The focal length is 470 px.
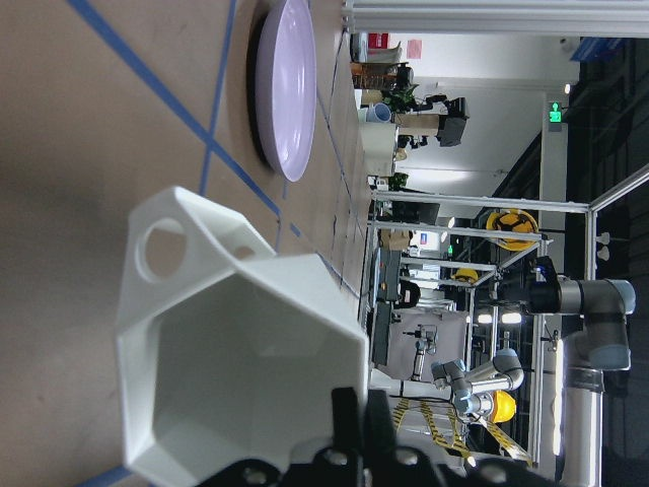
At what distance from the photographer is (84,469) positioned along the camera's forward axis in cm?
25.1

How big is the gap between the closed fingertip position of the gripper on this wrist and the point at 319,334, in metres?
0.053

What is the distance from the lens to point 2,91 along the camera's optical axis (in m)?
0.180

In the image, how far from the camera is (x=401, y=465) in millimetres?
110

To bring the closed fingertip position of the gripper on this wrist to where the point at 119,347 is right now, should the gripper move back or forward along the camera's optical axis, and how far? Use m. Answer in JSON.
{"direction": "back", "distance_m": 0.021}

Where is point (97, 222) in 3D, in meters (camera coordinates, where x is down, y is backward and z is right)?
(-0.010, -0.243, -0.120)

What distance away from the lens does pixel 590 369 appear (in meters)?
1.055

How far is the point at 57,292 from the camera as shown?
0.218 meters

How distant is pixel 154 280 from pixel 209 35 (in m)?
0.268

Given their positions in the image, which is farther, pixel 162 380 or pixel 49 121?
pixel 49 121

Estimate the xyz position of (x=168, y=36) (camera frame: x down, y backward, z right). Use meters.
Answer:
(-0.131, -0.297, -0.101)

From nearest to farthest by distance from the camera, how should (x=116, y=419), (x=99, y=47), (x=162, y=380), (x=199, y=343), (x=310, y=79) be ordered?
(x=162, y=380) < (x=199, y=343) < (x=99, y=47) < (x=116, y=419) < (x=310, y=79)

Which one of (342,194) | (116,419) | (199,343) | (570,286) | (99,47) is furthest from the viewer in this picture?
(342,194)

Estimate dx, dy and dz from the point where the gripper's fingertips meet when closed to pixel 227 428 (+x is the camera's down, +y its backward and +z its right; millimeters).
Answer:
(13, -20, -51)

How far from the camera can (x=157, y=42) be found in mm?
284

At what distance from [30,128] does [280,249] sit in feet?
1.414

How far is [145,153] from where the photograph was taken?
28.3 centimetres

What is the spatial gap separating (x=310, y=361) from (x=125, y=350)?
84 mm

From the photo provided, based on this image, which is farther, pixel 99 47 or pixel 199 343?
pixel 99 47

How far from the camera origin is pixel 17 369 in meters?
0.198

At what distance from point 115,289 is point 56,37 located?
0.130 m

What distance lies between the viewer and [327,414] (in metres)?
0.185

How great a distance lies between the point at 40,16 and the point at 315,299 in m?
0.166

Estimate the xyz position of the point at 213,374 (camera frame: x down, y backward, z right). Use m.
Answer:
(0.055, -0.195, -0.048)

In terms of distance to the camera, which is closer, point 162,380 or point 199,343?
point 162,380

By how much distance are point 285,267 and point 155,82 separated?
18.0 centimetres

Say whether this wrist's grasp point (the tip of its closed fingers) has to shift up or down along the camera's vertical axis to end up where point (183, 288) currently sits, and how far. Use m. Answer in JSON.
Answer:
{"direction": "up", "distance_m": 0.045}
